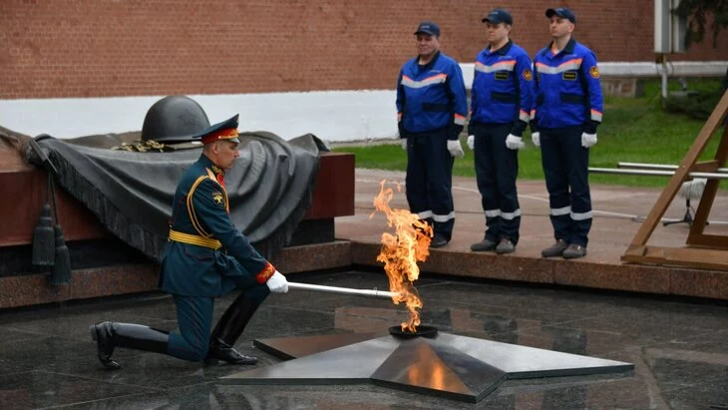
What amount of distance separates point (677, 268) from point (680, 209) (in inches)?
173

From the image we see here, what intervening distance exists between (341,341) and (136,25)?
14.2 metres

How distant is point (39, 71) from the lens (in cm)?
1967

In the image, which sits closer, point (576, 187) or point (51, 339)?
point (51, 339)

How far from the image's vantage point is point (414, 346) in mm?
7012

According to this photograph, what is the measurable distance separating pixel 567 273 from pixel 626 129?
15.2 meters

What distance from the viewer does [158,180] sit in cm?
980

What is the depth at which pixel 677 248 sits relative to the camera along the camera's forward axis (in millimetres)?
9438

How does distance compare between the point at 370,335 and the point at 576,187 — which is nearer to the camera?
the point at 370,335

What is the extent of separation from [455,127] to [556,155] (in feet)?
3.09

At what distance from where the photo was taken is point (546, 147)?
33.3 feet

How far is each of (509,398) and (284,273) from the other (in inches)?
176

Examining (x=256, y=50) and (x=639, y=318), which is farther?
(x=256, y=50)

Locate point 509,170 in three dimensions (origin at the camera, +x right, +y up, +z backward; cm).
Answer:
(115, 28, -1044)

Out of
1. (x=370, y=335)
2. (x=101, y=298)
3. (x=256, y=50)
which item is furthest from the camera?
(x=256, y=50)

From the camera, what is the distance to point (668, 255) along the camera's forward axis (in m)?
9.37

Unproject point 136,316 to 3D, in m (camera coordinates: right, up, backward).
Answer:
(-1.58, -0.77, -9.07)

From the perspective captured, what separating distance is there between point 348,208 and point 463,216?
2.26 m

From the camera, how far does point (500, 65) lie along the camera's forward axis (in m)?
10.3

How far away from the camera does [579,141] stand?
391 inches

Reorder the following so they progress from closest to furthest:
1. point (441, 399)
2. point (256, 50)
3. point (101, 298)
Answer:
point (441, 399) < point (101, 298) < point (256, 50)

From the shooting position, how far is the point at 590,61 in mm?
9891

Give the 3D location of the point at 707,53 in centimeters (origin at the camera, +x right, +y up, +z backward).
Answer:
(791, 349, -3019)
